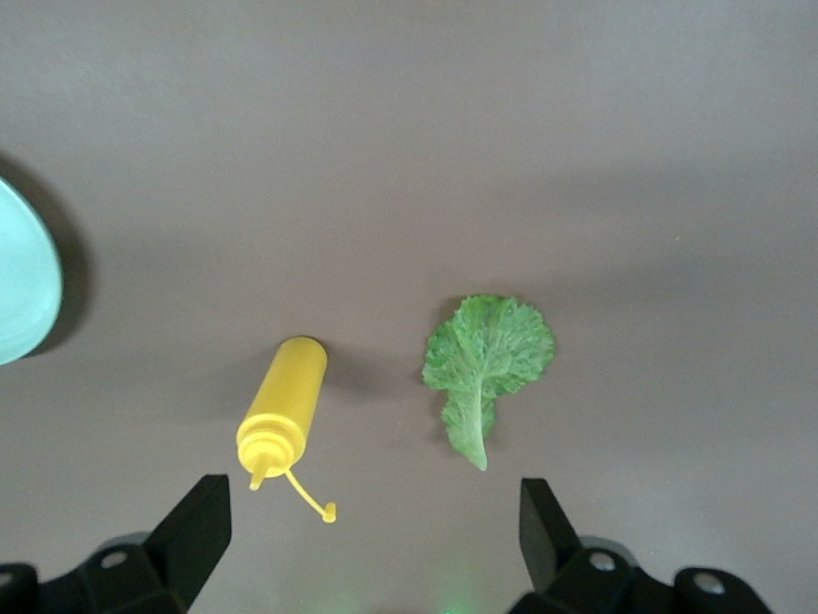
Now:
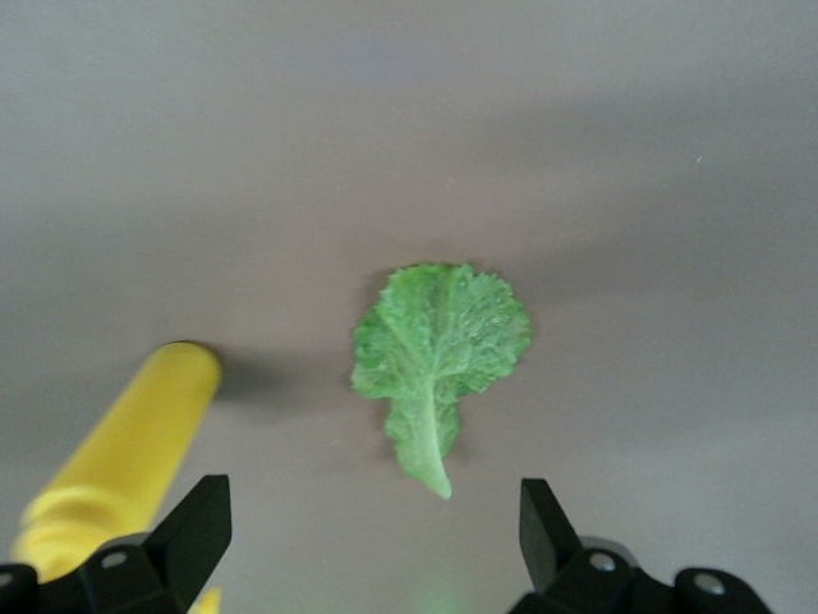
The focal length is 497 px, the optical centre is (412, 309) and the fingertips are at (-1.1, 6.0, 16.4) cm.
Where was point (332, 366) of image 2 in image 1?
[408, 364]
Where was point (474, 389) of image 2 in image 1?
[508, 391]
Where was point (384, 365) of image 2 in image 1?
[445, 366]
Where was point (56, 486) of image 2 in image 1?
[255, 414]
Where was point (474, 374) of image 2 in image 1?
[510, 378]
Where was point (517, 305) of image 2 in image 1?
[545, 329]
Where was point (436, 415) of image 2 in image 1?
[481, 405]
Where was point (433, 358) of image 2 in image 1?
[484, 363]
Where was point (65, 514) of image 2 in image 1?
[266, 429]
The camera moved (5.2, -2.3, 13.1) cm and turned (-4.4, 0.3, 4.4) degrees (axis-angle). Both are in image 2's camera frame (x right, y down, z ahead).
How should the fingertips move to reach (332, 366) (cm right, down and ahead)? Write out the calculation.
In image 1: (408, 364)
Lens distortion: small
Corrected for the turn = (408, 364) rotated by (4.4, -0.3, -4.4) degrees = (408, 326)
Parallax in x = 408 − 332 = 76 px
Pixels from centre = 408 − 412 = -4 px
Depth = (focal length × move right − pixels from centre × move ahead) / parallax = (497 × 5.2 − (-4) × 13.1) / 76 = (2584.4 − (-52.4)) / 76 = 2636.8 / 76 = 34.7 cm
Right of the camera = (x − centre x) × depth / focal length = (332 − 412) × 34.7 / 497 = -5.6 cm
Down from the camera = (y − centre y) × depth / focal length = (366 − 309) × 34.7 / 497 = 4.0 cm
Offset = (right, down, depth) − fingertips = (-5.6, 4.0, 34.7) − (-1.1, 6.0, 16.4) = (-4.5, -2.0, 18.3) cm
Would closing now pinch that exact spot? no
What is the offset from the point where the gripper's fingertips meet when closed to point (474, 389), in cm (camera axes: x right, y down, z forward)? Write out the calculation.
In image 1: (508, 391)
Lens distortion: small
Corrected for the turn = (508, 391) rotated by (4.4, -0.3, -4.4) degrees = (509, 345)
Parallax in y = 345 − 389 = -44 px
Pixels from centre = 345 − 309 = 36 px
Depth = (focal length × move down − pixels from centre × move ahead) / parallax = (497 × (-2.3) − 36 × 13.1) / (-44) = (-1143.1 − 471.6) / (-44) = -1614.7 / (-44) = 36.7 cm
Right of the camera = (x − centre x) × depth / focal length = (474 − 412) × 36.7 / 497 = 4.6 cm
Down from the camera = (y − centre y) × depth / focal length = (389 − 309) × 36.7 / 497 = 5.9 cm
Offset = (right, down, depth) − fingertips = (4.6, 5.9, 36.7) − (-1.1, 6.0, 16.4) = (5.7, -0.1, 20.3) cm
Would closing now pinch that exact spot? no
